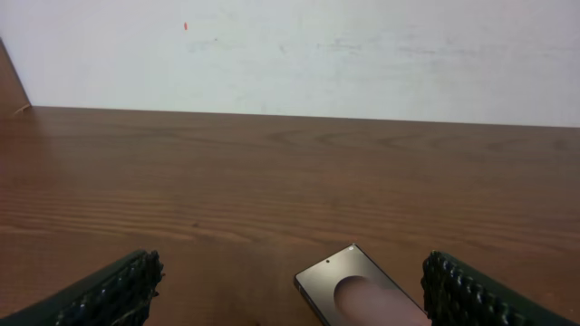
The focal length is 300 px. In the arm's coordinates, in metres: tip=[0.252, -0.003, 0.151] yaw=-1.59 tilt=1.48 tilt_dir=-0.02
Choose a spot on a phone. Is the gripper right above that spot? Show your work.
Phone: at (353, 295)
Spot straight below the gripper: below the picture
Offset right in the picture ~ 0.061 m
Offset up in the picture ~ 0.097 m
Picture right, in the arm's axes = (cos(yaw), sin(yaw)) = (cos(-1.59), sin(-1.59)) = (-0.019, -1.000)
Picture up, in the arm's axes = (-sin(yaw), cos(yaw)) = (1.000, -0.019)
Move = offset right * picture right + offset up * picture up = 0.061 * (-0.019, -1.000) + 0.097 * (1.000, -0.019) = (0.096, -0.063) m
Target = tip + move = (0.252, -0.003) + (0.096, -0.063) = (0.348, -0.066) m
Distance to move = sqrt(0.096**2 + (-0.063)**2) = 0.115 m
Lined up (within 0.02 m)? 0.115 >= 0.02, so no
